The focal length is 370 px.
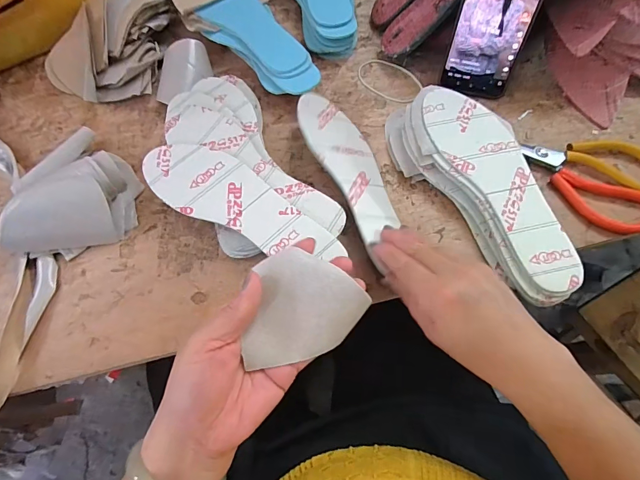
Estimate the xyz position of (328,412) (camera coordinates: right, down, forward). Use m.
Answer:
(0.010, 0.192, 0.417)

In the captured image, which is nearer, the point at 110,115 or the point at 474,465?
the point at 474,465

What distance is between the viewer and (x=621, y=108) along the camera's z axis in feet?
1.403

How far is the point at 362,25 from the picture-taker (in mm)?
516

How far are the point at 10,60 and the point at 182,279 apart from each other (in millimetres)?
408

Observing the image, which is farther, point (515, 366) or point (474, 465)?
point (474, 465)

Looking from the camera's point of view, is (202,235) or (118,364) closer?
(118,364)

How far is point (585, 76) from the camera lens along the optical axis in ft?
1.429

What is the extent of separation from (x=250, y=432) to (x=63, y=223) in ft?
0.923

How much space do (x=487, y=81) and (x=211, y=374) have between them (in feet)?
1.395

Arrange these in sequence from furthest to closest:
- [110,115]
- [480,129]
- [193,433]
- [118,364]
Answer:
[110,115], [480,129], [118,364], [193,433]

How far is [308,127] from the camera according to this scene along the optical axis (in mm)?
392

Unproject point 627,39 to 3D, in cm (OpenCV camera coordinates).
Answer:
(34.2, -22.2, 41.6)

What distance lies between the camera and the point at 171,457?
24.4cm

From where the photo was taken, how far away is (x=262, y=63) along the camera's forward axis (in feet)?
1.472

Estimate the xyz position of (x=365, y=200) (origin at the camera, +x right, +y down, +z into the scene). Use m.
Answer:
(0.046, -0.039, 0.375)

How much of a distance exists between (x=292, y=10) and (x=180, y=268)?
403 mm

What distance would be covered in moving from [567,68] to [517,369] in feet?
1.238

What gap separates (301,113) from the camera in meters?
0.399

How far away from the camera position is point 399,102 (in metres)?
0.451

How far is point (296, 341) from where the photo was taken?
26.4 cm

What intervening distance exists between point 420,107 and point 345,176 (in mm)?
111

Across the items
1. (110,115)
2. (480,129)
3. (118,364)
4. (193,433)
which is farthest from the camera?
(110,115)
